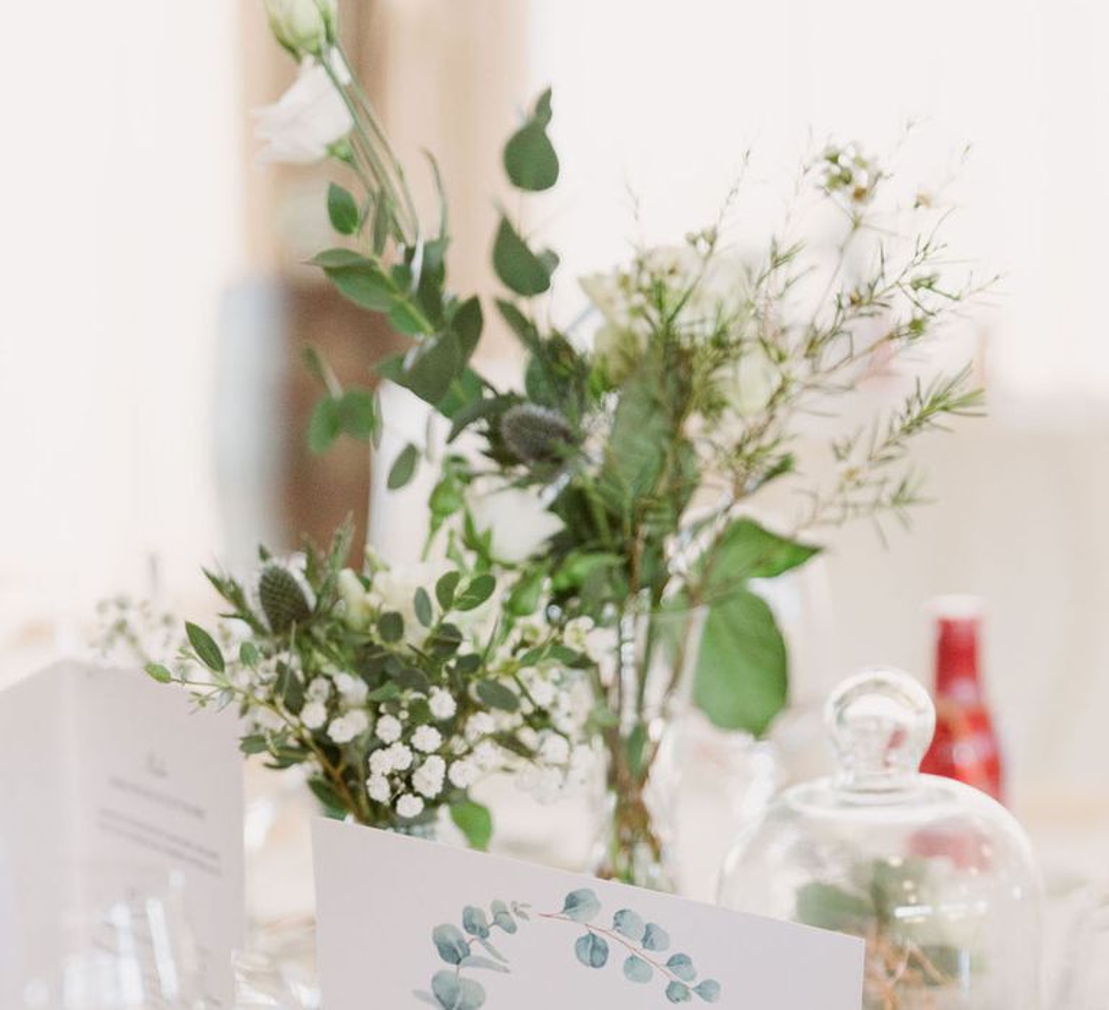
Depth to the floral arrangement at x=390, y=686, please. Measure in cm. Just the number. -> 74.1
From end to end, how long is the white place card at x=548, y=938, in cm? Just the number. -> 15.8
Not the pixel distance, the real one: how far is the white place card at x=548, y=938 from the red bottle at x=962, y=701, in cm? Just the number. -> 40.3
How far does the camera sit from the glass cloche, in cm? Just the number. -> 76.6
